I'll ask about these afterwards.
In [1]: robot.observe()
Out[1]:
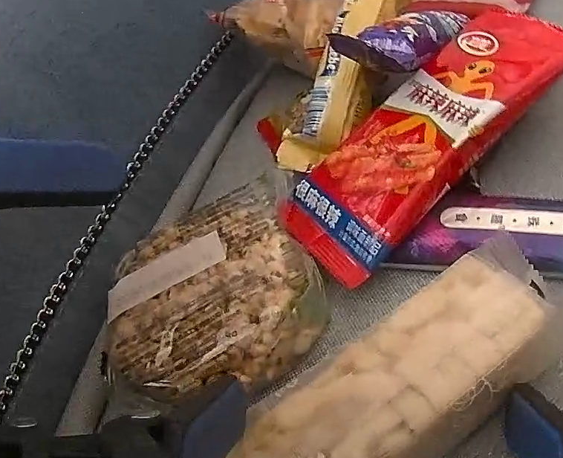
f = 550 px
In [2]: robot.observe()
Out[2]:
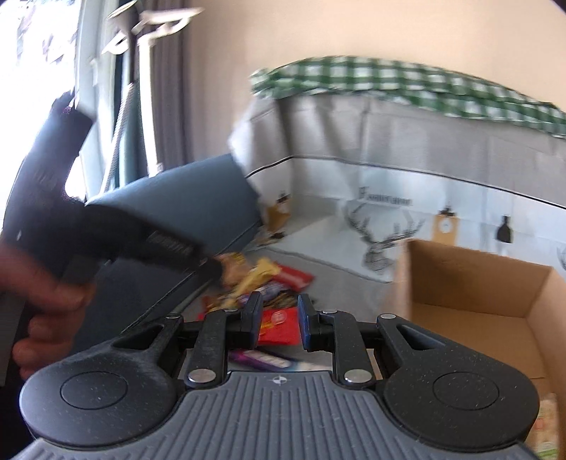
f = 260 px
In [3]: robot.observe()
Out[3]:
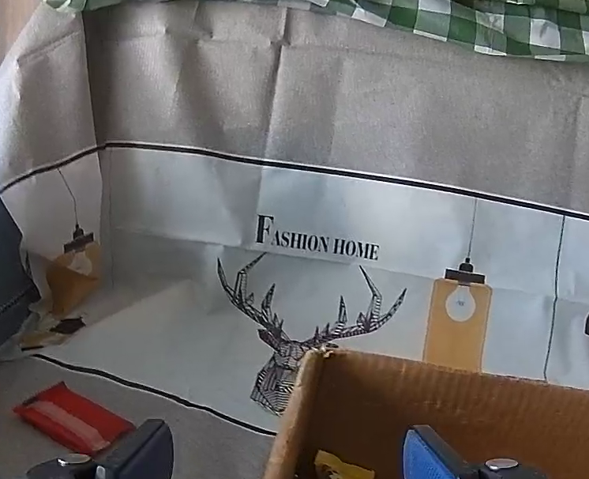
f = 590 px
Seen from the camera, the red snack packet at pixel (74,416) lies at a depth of forty-two centimetres.
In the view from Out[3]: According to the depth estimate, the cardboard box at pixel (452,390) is thirty-three centimetres from the camera.
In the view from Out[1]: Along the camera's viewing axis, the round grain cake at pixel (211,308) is nineteen centimetres out.
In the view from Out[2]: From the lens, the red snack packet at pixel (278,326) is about thirty-two centimetres away.
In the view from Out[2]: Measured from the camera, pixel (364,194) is fifty-nine centimetres away.
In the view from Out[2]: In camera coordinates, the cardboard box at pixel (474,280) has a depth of thirty-one centimetres.
